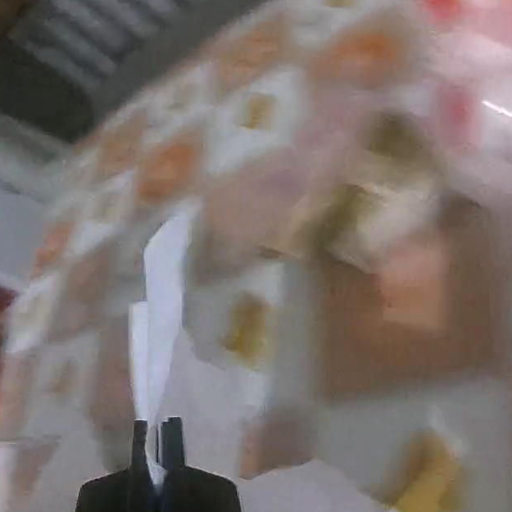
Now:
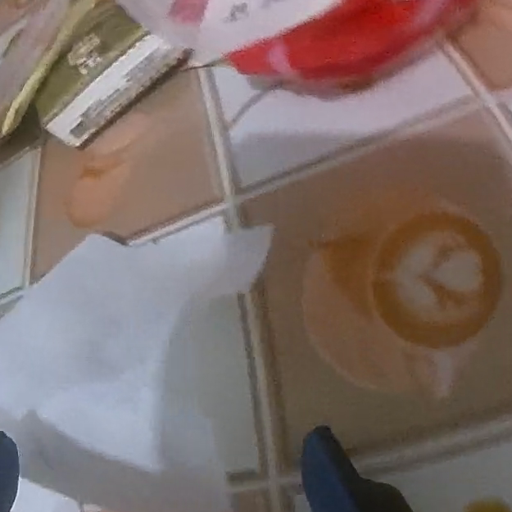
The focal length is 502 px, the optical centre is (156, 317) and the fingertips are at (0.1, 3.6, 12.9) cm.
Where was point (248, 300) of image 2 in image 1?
out of view
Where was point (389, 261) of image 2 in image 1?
out of view
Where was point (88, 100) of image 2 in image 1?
[375, 228]
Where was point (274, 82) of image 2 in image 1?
out of view
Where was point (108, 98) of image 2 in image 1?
[393, 227]
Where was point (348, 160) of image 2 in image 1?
out of view
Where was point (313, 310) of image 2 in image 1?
out of view
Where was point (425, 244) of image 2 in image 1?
out of view
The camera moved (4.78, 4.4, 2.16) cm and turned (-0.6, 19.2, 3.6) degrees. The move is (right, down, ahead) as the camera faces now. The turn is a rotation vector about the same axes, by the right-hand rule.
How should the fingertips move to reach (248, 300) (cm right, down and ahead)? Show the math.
Same point in image 1: out of view, so can't triangulate
Depth ≈ 13.2 cm
Right of the camera = (x − centre x) × depth / focal length = (248 − 156) × 13.2 / 502 = 2.4 cm
Down from the camera = (y − centre y) × depth / focal length = (300 − 317) × 13.2 / 502 = -0.4 cm
From the fingertips = (right, down, depth) − fingertips = (2.4, -0.4, 13.2) − (0.1, 3.6, 12.9) = (2.3, -4.0, 0.3) cm
Between the fingers? no
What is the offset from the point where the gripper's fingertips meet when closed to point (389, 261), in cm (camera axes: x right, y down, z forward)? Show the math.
Same point in image 1: out of view, so can't triangulate
Depth ≈ 11.4 cm
Right of the camera ≈ 5.8 cm
Down from the camera ≈ -1.4 cm
From the fingertips = (right, down, depth) − fingertips = (5.8, -1.4, 11.4) − (0.1, 3.6, 12.9) = (5.7, -5.0, -1.5) cm
Between the fingers? no
